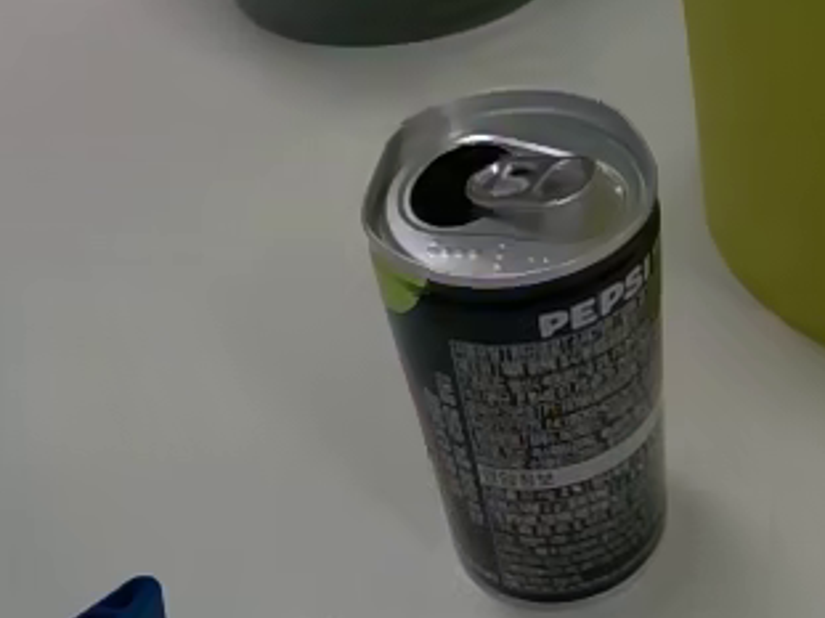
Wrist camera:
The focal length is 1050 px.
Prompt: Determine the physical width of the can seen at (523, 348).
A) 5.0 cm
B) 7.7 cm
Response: A

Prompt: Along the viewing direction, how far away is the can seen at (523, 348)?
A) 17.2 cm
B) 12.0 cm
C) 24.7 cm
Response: A

